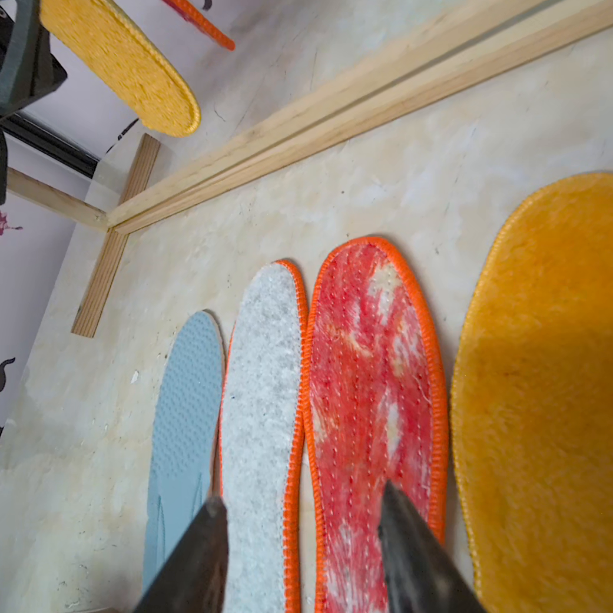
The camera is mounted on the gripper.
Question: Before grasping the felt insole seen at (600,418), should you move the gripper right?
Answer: Yes

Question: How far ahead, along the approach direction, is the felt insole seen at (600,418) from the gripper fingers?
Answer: 0.031 m

